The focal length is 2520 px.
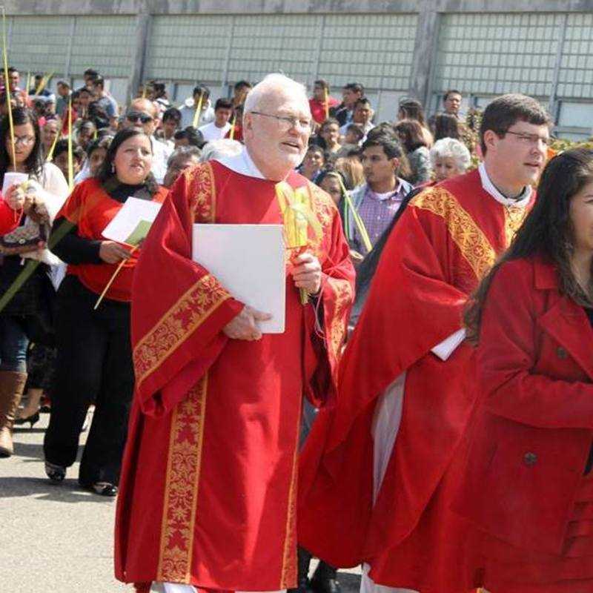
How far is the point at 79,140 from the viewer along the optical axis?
947 inches

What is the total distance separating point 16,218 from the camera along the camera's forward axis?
14135 millimetres

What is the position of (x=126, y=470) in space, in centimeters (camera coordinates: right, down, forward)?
(-61, 62, 900)

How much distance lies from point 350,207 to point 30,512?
9.06ft

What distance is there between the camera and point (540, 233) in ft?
23.9

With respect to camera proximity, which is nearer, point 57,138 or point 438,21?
point 57,138

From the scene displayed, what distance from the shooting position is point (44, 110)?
89.4ft

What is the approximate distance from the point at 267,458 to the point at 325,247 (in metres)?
0.94

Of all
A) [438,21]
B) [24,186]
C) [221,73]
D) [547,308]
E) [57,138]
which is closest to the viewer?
[547,308]

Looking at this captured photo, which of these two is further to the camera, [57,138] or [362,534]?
[57,138]

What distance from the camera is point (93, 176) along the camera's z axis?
13.6 metres

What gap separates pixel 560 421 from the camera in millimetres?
6883

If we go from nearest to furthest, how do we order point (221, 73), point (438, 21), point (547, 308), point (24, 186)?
point (547, 308) < point (24, 186) < point (438, 21) < point (221, 73)

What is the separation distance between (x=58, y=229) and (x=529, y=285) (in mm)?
6432

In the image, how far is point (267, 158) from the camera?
29.6 ft

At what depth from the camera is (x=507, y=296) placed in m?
7.17

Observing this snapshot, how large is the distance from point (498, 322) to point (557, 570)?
0.71 metres

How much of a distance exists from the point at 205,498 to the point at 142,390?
434 mm

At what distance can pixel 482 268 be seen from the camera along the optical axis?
9.45 m

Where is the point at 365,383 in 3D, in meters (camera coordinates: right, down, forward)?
(0.26, 0.33, 9.65)

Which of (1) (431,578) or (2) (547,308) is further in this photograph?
(1) (431,578)

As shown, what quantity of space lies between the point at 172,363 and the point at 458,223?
143cm

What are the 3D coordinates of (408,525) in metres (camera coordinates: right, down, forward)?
(0.42, 0.85, 9.39)
